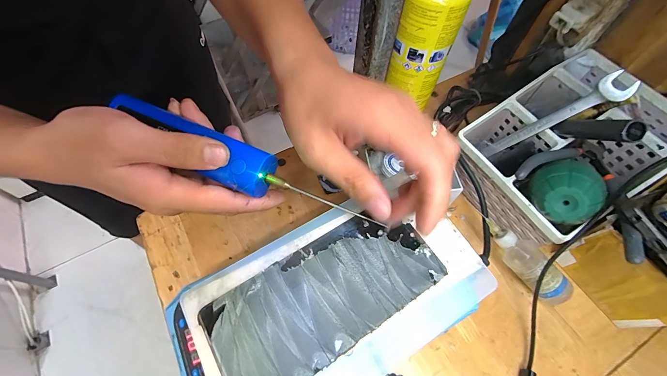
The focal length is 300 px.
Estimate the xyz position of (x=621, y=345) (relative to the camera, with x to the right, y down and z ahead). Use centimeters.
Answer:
(29.3, 16.0, 30.2)

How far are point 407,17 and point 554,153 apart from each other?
19.8cm

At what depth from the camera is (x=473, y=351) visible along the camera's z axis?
0.990 ft

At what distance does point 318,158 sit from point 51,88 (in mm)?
400

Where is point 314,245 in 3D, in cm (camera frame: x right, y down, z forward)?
(-1.4, 4.1, 21.0)

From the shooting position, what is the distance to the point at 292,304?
0.624 feet

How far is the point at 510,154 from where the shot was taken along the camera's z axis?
35.2 centimetres

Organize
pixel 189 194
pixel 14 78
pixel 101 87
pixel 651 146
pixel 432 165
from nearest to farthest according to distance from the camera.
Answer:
pixel 432 165
pixel 189 194
pixel 651 146
pixel 14 78
pixel 101 87

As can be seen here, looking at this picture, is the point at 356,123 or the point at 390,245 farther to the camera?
the point at 390,245

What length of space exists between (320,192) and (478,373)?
256mm

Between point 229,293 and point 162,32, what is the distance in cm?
48.8

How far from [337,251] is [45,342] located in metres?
1.17

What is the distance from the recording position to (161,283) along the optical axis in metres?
0.33

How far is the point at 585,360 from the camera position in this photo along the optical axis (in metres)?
0.30

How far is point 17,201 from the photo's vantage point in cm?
103.9

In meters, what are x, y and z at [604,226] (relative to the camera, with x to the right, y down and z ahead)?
(0.251, 0.036, 0.276)

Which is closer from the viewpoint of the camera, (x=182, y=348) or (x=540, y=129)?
(x=182, y=348)

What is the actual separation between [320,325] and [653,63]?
0.45 m

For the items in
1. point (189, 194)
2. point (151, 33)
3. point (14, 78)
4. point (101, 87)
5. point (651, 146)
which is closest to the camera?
point (189, 194)

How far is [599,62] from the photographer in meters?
0.35

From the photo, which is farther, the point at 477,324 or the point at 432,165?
the point at 477,324

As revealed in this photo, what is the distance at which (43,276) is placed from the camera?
956mm

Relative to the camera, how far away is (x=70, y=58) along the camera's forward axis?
0.39 m
